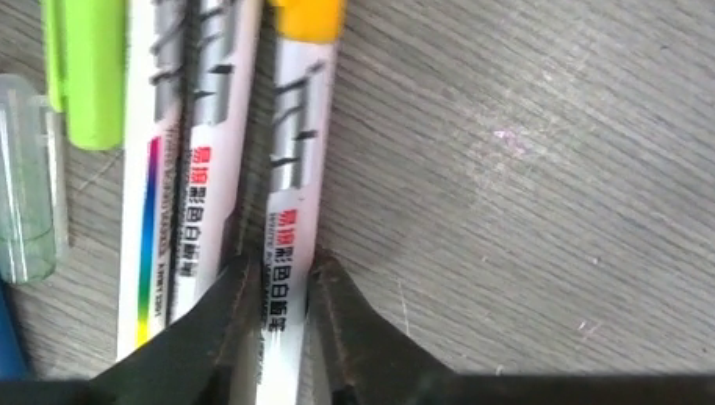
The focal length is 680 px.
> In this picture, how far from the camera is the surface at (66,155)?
13.6 cm.
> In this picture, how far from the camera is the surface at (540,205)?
14.4 cm.
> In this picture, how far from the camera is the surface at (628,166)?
14.1 cm.
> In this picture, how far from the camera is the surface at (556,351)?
16.1 cm.
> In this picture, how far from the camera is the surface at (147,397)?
7.2 cm.
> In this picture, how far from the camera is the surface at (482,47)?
12.9 cm.
